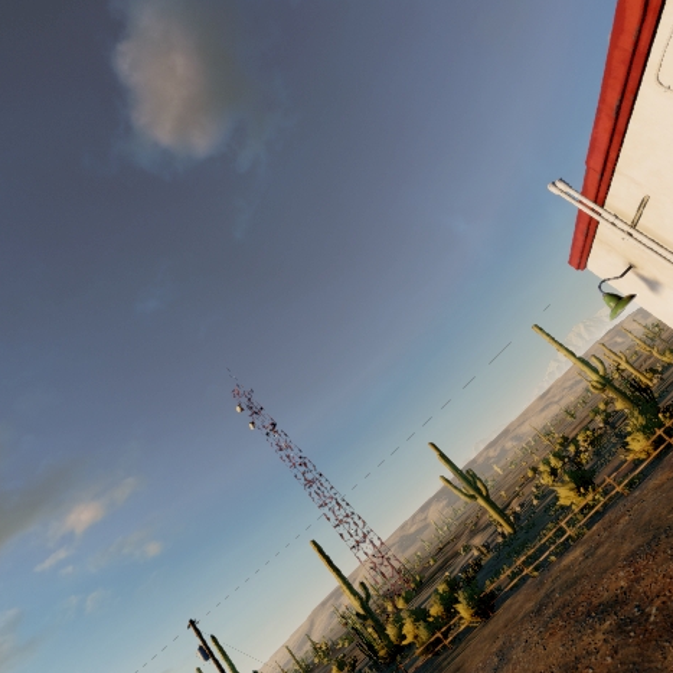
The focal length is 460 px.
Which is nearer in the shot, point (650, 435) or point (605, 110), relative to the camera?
point (605, 110)

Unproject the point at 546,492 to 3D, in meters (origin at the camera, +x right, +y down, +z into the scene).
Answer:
(20.55, 15.18, 42.73)

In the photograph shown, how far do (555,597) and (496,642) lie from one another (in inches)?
115

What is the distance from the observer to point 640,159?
4.11 meters

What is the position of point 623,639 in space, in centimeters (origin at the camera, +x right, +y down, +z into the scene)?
(530, 558, 789)

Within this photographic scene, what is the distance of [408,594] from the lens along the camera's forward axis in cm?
7288

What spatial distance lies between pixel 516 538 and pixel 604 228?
32.8m

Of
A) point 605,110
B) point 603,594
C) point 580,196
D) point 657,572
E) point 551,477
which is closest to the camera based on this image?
point 605,110

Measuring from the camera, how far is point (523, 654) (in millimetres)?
11097

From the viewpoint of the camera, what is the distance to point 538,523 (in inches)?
1197

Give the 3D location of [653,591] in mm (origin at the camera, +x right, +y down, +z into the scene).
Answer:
(6250, 5019, 8433)

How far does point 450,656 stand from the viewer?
18.5 meters

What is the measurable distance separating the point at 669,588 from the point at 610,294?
20.6 ft

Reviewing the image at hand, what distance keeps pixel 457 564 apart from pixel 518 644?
57858 millimetres

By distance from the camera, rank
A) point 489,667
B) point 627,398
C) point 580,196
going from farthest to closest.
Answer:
point 627,398 → point 489,667 → point 580,196

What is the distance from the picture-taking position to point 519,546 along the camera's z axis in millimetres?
26483

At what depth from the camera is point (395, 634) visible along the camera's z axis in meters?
28.2

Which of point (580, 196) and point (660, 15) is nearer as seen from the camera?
point (660, 15)

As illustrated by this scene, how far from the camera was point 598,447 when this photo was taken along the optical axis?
122 feet

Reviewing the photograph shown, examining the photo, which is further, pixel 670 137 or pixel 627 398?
pixel 627 398

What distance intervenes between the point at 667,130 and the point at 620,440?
3586cm

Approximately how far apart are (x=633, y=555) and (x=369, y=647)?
25023 millimetres

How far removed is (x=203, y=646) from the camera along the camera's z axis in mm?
22511
